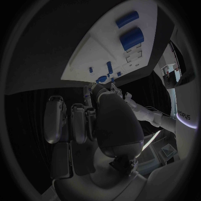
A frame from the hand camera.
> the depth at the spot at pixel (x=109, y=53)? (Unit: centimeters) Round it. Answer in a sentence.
The distance from the camera to the spot at pixel (x=109, y=53) is 16 cm.
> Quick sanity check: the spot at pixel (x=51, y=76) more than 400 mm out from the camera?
no
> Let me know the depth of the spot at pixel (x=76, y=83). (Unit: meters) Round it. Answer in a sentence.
The estimated depth of the spot at pixel (x=76, y=83) from the camera is 0.34 m.
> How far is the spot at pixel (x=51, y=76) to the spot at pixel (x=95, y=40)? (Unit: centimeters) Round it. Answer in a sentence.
Going straight from the spot at pixel (x=51, y=76) to the spot at pixel (x=95, y=40) covers 22 cm.
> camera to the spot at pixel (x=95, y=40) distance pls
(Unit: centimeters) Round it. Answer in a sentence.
In camera coordinates, the spot at pixel (x=95, y=40) has a depth of 10 cm.
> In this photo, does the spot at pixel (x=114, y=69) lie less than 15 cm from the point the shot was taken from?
no
